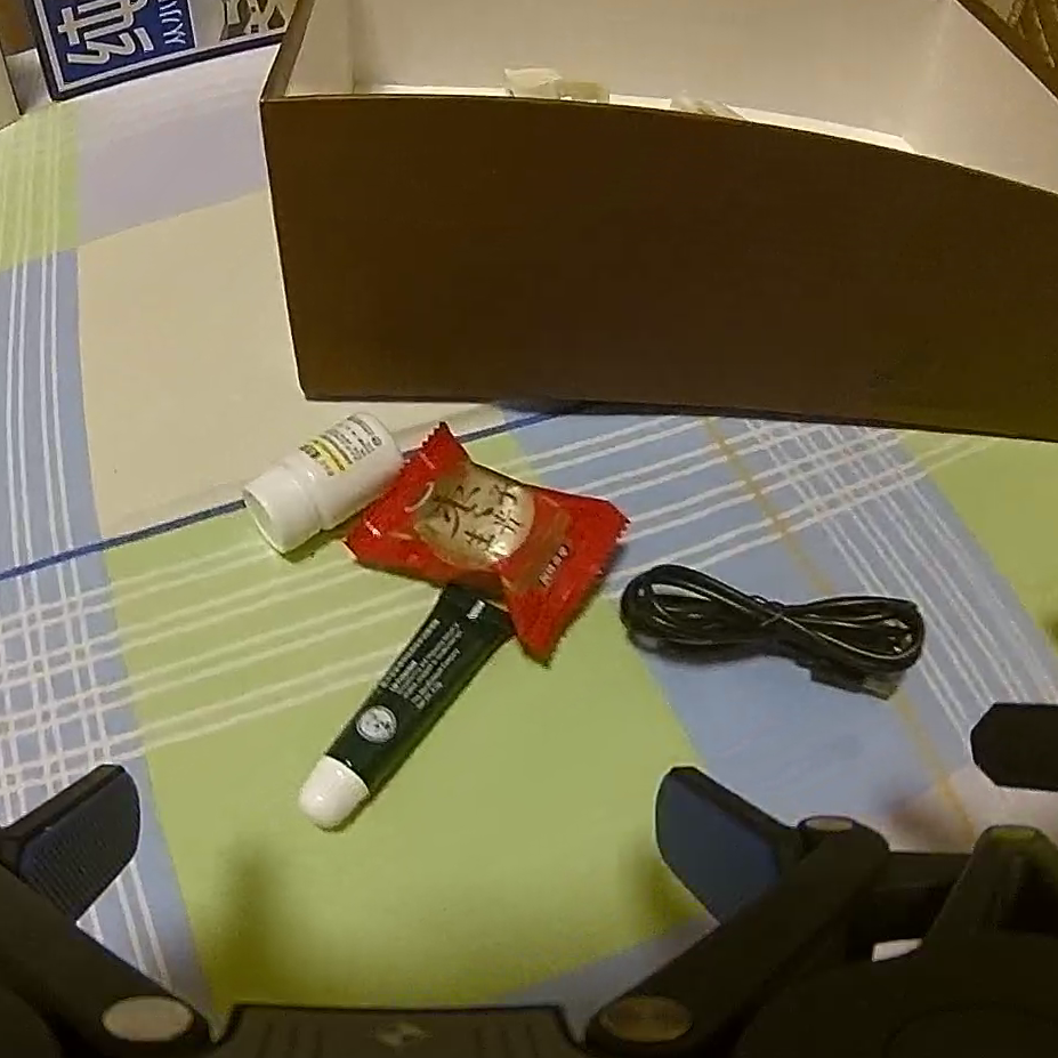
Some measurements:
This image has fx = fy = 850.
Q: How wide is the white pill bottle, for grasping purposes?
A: Around 2.7 centimetres
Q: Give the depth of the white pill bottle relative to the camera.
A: Around 25.5 centimetres
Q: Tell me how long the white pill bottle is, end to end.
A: Around 4.9 centimetres
